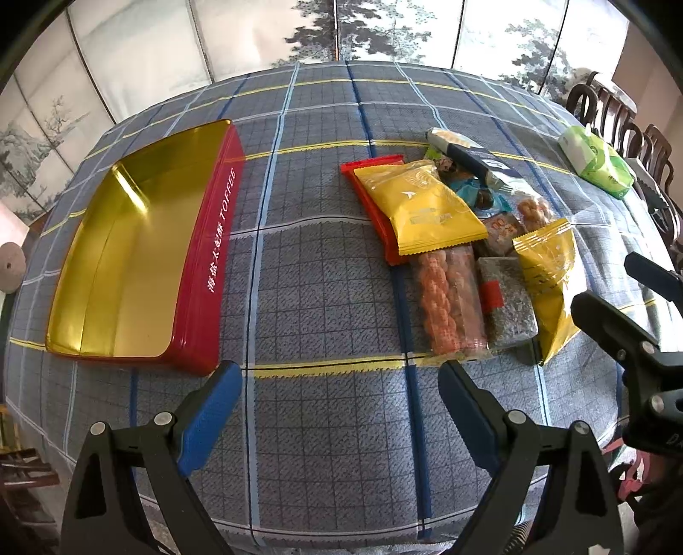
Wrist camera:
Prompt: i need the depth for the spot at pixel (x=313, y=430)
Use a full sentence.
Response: The depth of the spot at pixel (x=313, y=430) is 13.8 centimetres.

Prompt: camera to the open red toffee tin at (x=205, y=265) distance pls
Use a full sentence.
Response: The camera is separated from the open red toffee tin at (x=205, y=265) by 15.3 centimetres.

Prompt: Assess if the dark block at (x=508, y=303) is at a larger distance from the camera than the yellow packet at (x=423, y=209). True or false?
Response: False

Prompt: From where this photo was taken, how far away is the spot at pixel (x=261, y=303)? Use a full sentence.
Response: The distance from the camera to the spot at pixel (x=261, y=303) is 17.6 centimetres.

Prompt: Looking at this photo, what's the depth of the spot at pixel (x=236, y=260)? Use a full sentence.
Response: From the viewpoint of this photo, the spot at pixel (x=236, y=260) is 19.2 centimetres away.

